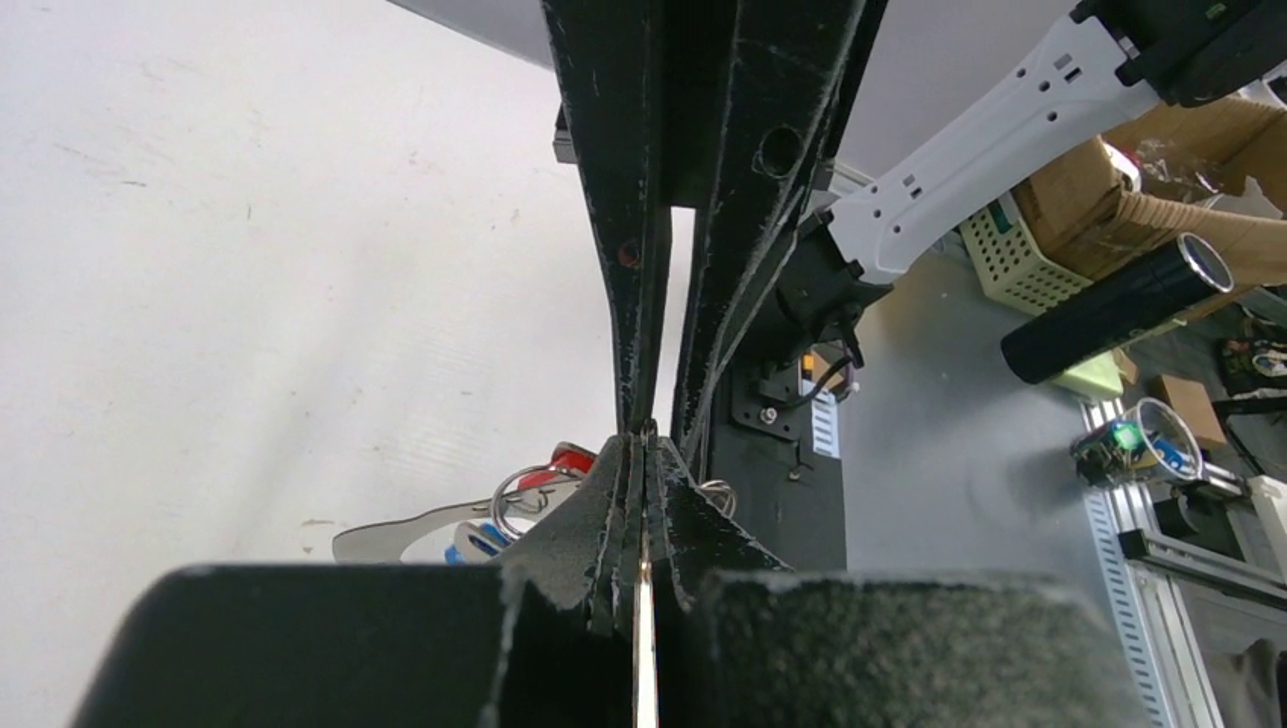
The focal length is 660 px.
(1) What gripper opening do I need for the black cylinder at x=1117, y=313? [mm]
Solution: It measures about 70 mm.
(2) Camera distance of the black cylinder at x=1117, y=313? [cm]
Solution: Maybe 67.7 cm.
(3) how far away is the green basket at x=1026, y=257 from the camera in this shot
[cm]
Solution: Somewhere near 75.7 cm.
